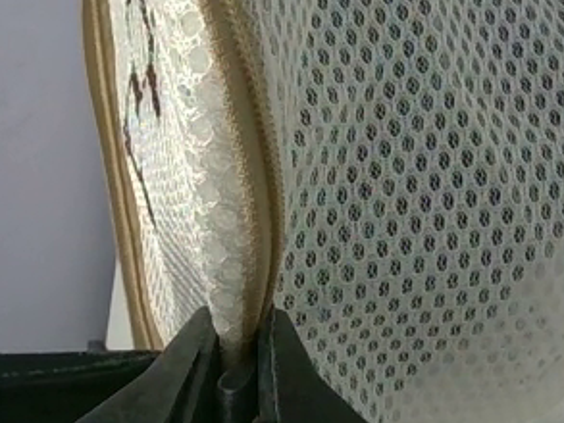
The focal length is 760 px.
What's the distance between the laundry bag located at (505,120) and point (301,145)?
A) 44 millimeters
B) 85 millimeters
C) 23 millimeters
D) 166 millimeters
A)
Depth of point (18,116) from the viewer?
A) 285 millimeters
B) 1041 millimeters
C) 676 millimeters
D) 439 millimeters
C)
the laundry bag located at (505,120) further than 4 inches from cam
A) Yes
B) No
A)
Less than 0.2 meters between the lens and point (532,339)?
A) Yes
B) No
A)
